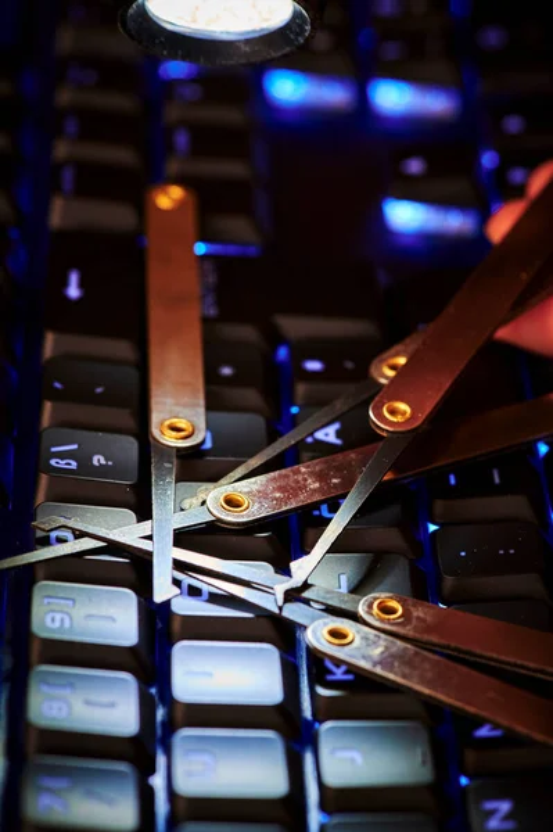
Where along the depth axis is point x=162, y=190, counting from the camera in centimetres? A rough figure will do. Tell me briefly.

That's 34 centimetres.

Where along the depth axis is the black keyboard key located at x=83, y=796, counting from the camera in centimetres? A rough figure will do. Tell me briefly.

Around 26 centimetres.

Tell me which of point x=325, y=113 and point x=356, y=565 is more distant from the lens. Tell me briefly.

I think point x=325, y=113.

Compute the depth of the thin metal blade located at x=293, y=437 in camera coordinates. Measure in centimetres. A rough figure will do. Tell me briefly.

The thin metal blade located at x=293, y=437 sits about 30 centimetres away.

